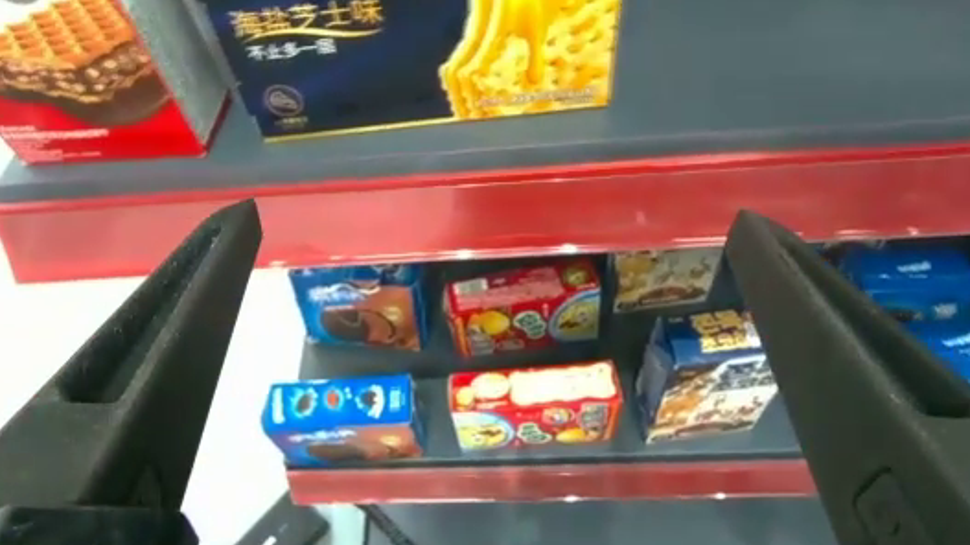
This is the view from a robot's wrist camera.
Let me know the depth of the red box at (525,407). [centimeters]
About 53.5 cm from the camera.
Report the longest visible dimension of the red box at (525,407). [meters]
Approximately 0.147 m.
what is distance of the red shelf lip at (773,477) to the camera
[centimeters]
Roughly 55.4 cm.
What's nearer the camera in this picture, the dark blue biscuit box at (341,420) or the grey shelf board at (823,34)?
The grey shelf board.
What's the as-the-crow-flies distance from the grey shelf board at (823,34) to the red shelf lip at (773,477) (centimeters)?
Roughly 42.5 cm.
